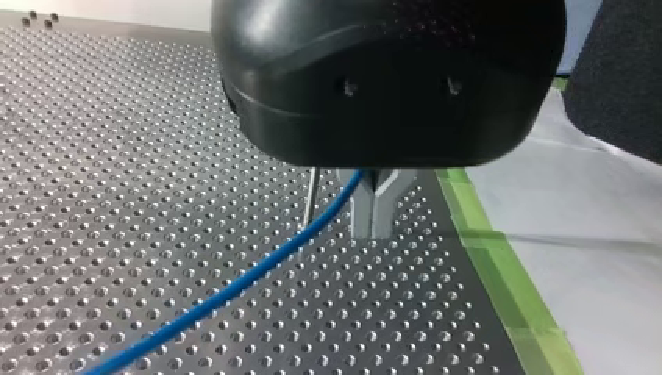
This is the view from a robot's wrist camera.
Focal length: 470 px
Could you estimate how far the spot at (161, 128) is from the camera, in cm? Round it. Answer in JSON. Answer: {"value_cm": 53}
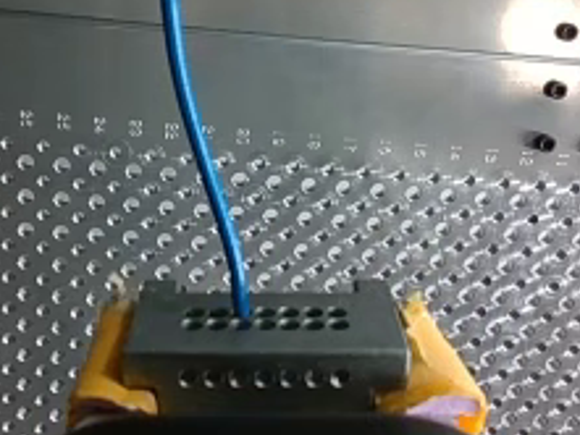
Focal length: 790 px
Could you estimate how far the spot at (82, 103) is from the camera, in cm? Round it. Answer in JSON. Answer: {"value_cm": 43}
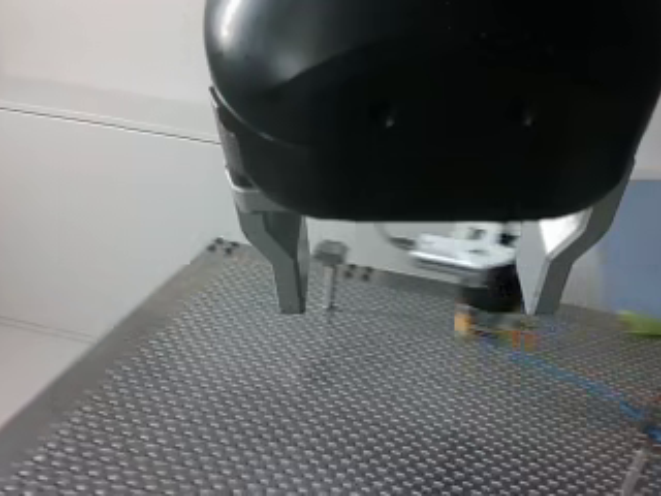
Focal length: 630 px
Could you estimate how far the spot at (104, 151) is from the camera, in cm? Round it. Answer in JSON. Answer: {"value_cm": 164}
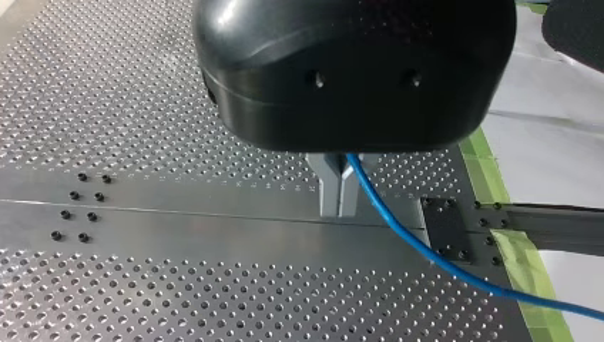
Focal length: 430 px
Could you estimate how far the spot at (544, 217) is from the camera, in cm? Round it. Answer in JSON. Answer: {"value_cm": 62}
